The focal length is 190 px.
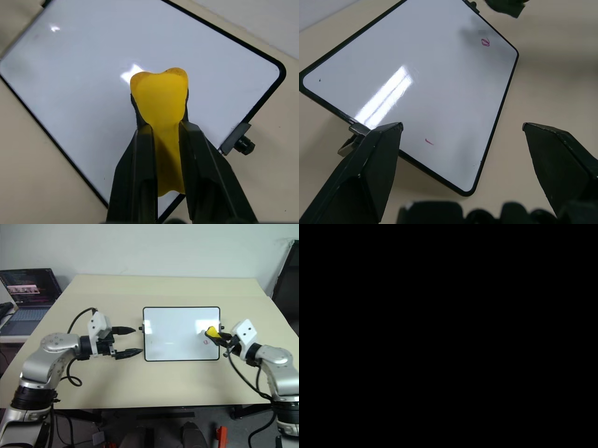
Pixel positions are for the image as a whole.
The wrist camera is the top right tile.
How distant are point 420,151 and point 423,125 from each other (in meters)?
0.03

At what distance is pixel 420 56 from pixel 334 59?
9.1 centimetres

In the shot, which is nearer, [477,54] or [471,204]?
[471,204]

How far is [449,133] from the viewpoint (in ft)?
0.67

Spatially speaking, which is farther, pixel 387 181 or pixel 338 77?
pixel 338 77

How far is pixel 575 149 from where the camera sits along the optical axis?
6.7 centimetres

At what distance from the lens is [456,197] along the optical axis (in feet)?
0.64

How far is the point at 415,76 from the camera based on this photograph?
20.7 cm

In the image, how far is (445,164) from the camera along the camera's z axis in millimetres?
189

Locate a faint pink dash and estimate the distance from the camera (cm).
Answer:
[429, 141], 18.9 cm

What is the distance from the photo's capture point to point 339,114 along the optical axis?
0.501 ft

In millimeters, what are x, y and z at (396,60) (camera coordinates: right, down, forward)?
(-57, -57, 200)

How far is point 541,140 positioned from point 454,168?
0.397 feet

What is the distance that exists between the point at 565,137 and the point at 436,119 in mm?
142

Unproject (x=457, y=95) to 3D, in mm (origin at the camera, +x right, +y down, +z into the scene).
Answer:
(11, -21, 229)

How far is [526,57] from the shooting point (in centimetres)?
33.4

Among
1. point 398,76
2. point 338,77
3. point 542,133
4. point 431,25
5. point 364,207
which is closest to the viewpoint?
point 364,207

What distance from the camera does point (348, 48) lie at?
17.6 centimetres
